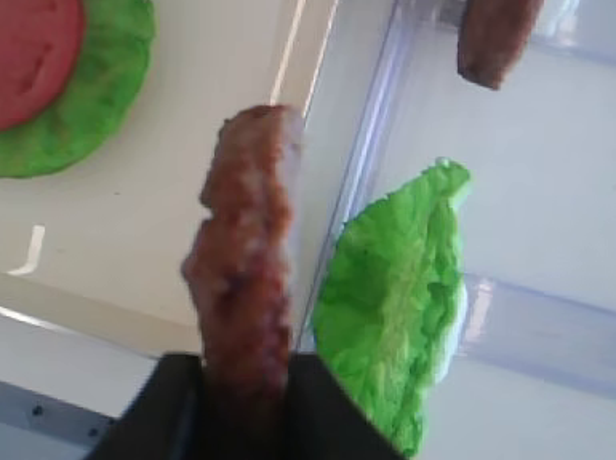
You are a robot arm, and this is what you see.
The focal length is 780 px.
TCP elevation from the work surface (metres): 0.201
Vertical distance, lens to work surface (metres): 0.320
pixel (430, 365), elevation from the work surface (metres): 0.055
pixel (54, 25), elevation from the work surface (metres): 0.027
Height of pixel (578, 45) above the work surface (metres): 0.000
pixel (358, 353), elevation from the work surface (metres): 0.025
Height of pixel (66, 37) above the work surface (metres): 0.027
